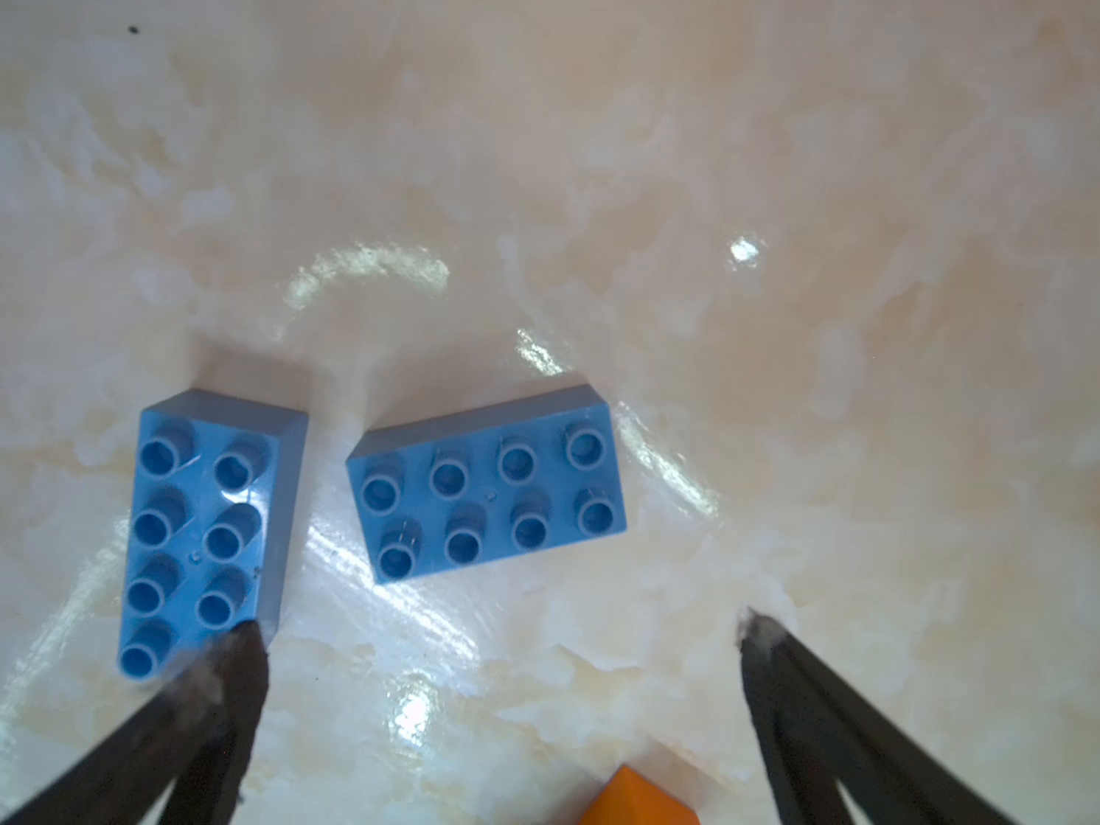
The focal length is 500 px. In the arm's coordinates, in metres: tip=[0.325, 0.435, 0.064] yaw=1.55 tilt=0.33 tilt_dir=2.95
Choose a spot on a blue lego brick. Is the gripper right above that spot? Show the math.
Blue lego brick: pixel (492, 482)
Going straight down, the gripper lands at: (484, 539)
Offset right in the image ≈ 0.002 m
Offset up in the image ≈ 0.023 m
Image right, in the arm's axes = (cos(yaw), sin(yaw)) = (cos(1.55), sin(1.55)) = (0.021, 1.000)
Image up, in the arm's axes = (-sin(yaw), cos(yaw)) = (-1.000, 0.021)
Move = offset right × image right + offset up × image up = 0.002 × (0.021, 1.000) + 0.023 × (-1.000, 0.021) = (-0.023, 0.002) m
Target = tip + move = (0.325, 0.435) + (-0.023, 0.002) = (0.302, 0.437) m
Distance to move = √((-0.023)² + 0.002²) = 0.023 m
Lined up (within 0.02 m)? 0.023 ≥ 0.02, so no
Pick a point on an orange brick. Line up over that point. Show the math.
Orange brick: pixel (625, 798)
Going straight down, the gripper lands at: (484, 539)
Offset right in the image ≈ 0.044 m
Offset up in the image ≈ -0.077 m
Image right, in the arm's axes = (cos(yaw), sin(yaw)) = (cos(1.55), sin(1.55)) = (0.021, 1.000)
Image up, in the arm's axes = (-sin(yaw), cos(yaw)) = (-1.000, 0.021)
Move = offset right × image right + offset up × image up = 0.044 × (0.021, 1.000) + (-0.077) × (-1.000, 0.021) = (0.078, 0.042) m
Target = tip + move = (0.325, 0.435) + (0.078, 0.042) = (0.403, 0.477) m
Distance to move = √(0.078² + 0.042²) = 0.089 m
Lined up already (within 0.02 m)? 0.089 ≥ 0.02, so no
